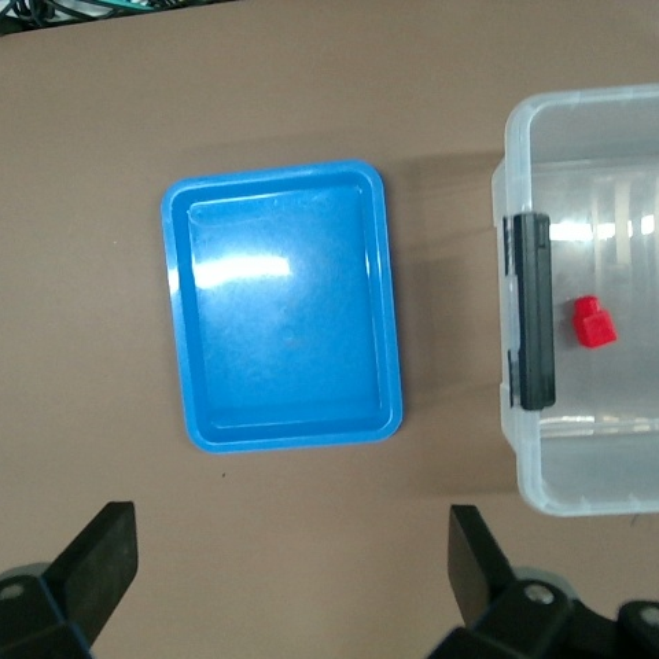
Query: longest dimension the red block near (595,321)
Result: 6 centimeters
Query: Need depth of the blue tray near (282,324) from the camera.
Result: 66 centimeters
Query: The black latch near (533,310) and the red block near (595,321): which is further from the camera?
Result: the red block
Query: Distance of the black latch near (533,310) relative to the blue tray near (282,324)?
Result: 30 centimeters
